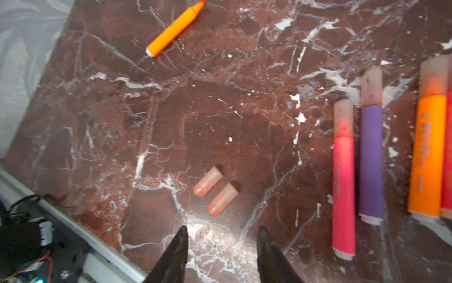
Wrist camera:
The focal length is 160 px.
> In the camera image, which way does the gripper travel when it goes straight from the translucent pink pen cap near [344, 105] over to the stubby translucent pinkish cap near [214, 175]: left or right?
left
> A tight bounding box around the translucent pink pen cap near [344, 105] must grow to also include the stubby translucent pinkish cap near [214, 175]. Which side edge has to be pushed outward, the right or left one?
left
